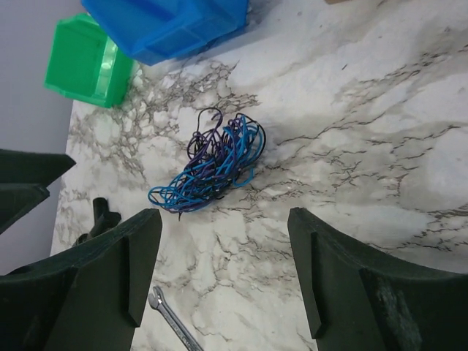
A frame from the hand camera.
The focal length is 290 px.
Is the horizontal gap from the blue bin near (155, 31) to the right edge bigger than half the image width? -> yes
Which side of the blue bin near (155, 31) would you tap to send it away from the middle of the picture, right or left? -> right
